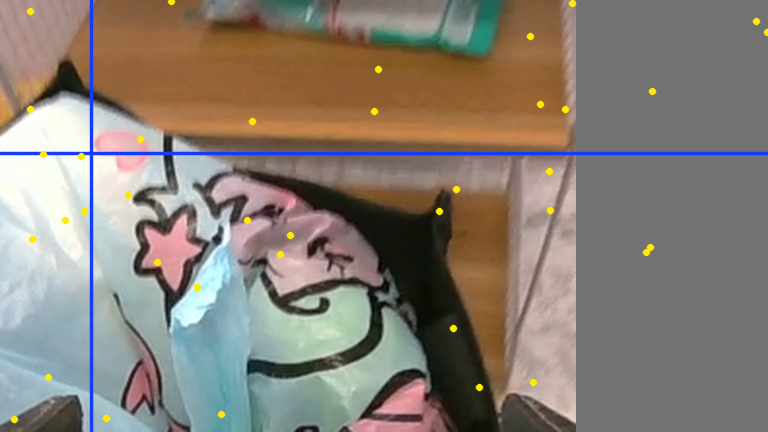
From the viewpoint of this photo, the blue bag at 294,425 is 247 mm away.
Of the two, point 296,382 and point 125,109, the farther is point 125,109.
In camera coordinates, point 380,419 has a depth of 236 mm.
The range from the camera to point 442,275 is 275 mm.
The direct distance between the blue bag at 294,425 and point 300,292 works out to 47 mm.
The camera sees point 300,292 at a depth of 267 mm.
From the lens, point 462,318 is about 262 mm away.
